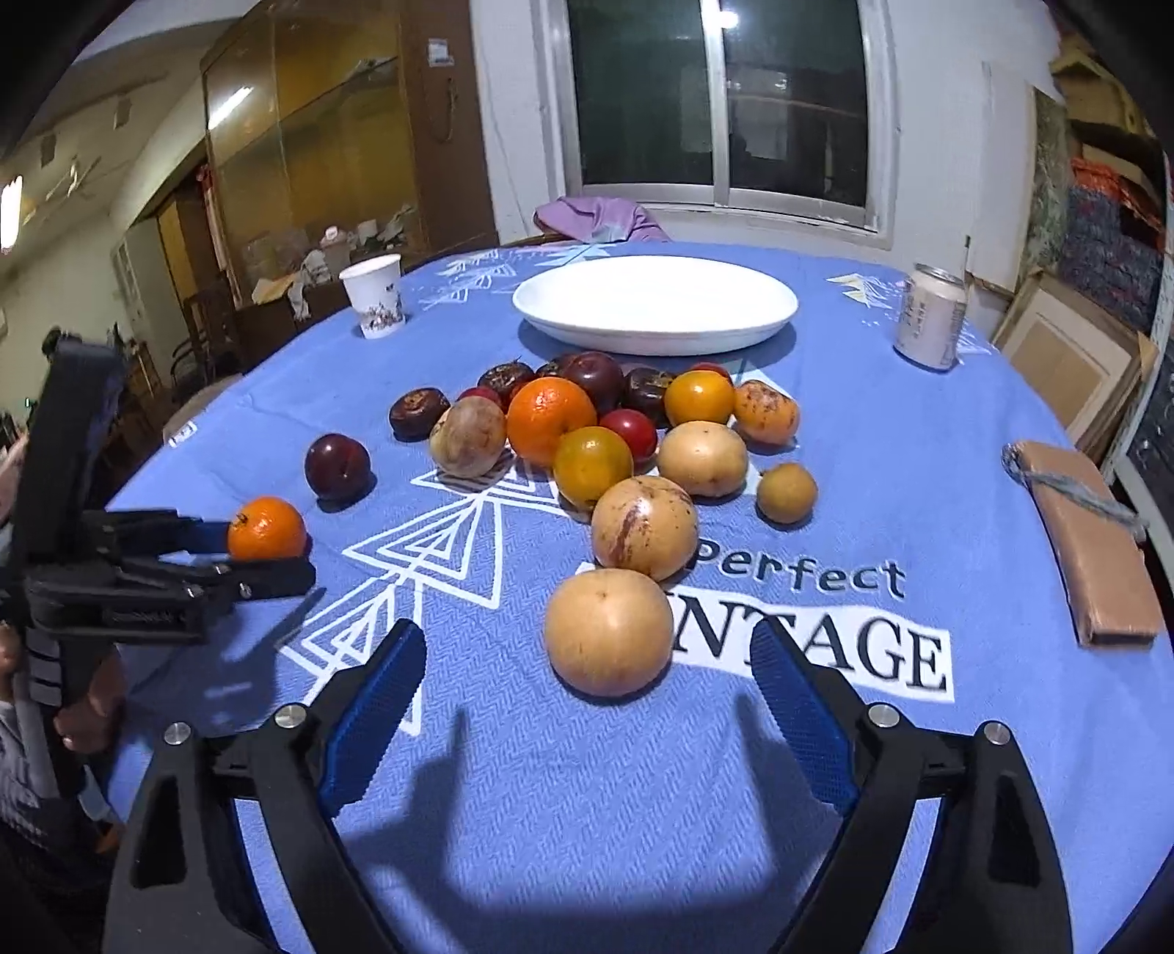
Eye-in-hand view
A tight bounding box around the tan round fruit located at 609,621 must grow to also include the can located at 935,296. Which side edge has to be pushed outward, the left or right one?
right
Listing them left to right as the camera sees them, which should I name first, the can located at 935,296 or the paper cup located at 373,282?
the paper cup
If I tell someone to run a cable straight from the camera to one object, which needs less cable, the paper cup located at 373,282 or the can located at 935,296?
the can
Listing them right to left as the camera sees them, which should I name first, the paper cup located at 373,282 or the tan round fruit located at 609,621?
the tan round fruit
